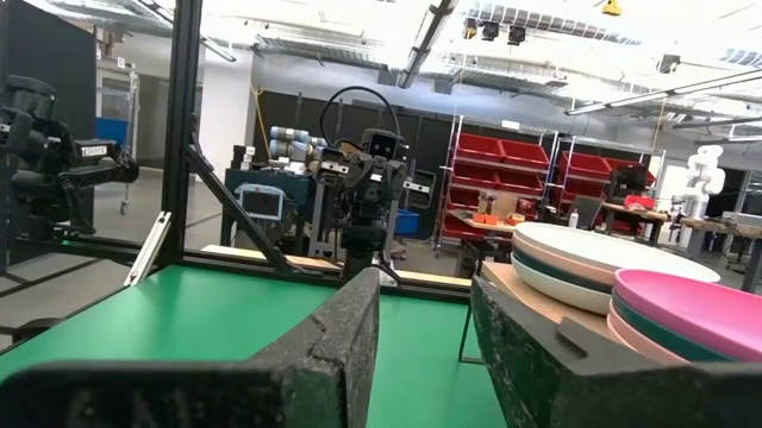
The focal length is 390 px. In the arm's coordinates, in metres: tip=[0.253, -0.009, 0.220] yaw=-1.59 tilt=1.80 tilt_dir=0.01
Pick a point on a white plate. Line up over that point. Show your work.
White plate: pixel (580, 297)
Where the gripper would land: below the picture
Gap right in the picture: about 0.180 m
Gap up in the picture: about 0.230 m
Picture right, in the arm's axes = (cos(yaw), sin(yaw)) = (cos(-1.59), sin(-1.59)) = (-0.019, -1.000)
Picture up, in the arm's axes = (-sin(yaw), cos(yaw)) = (1.000, -0.019)
Move = gap right * picture right + gap up * picture up = 0.180 * (-0.019, -1.000) + 0.230 * (1.000, -0.019) = (0.227, -0.184) m
Target = tip + move = (0.253, -0.009) + (0.227, -0.184) = (0.480, -0.193) m
Length of the move = sqrt(0.227^2 + (-0.184)^2) = 0.292 m
Already lined up (within 0.02 m)? 0.292 >= 0.02, so no
